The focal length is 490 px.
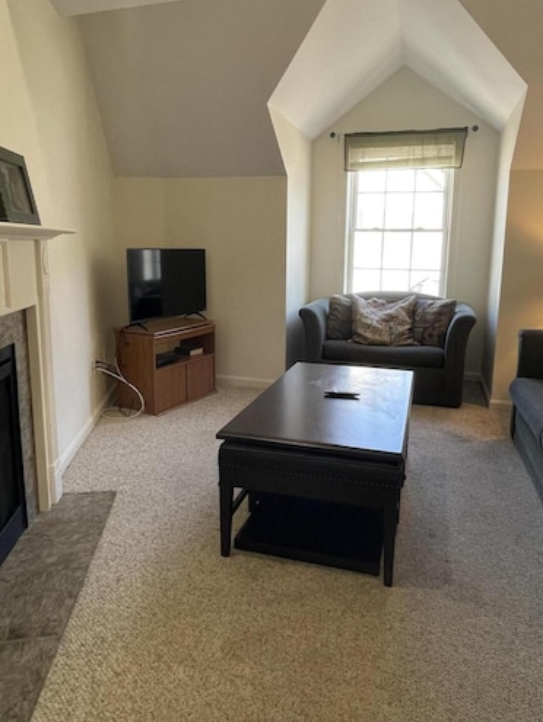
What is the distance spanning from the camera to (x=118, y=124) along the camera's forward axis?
11.6ft

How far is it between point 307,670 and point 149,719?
46cm

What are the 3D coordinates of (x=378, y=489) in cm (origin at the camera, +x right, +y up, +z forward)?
(40, -47, 183)

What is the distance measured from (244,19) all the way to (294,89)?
0.72 metres

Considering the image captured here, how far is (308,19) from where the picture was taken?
279 cm

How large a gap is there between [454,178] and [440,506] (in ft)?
10.6

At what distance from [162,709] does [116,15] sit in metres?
3.48

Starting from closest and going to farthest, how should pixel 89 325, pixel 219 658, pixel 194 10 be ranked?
pixel 219 658 → pixel 194 10 → pixel 89 325

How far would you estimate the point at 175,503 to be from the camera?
247 centimetres

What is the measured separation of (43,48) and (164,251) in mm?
1510

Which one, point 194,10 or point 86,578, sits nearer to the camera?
point 86,578

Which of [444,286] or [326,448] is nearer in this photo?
[326,448]

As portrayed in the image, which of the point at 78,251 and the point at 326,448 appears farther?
the point at 78,251

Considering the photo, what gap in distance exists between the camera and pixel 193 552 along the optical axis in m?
2.10

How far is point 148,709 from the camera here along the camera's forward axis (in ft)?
4.69

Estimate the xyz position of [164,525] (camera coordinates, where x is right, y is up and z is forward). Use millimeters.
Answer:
(-484, -740, 2291)

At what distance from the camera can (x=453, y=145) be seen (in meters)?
4.22

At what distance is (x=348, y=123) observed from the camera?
4527mm

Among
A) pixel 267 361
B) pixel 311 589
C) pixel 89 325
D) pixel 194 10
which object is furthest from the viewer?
pixel 267 361

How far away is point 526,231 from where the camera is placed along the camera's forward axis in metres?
3.52

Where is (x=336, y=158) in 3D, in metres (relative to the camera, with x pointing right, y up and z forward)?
(0.64, 2.00, 4.66)

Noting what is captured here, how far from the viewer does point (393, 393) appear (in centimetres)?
248

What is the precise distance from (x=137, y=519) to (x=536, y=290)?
3.17 metres
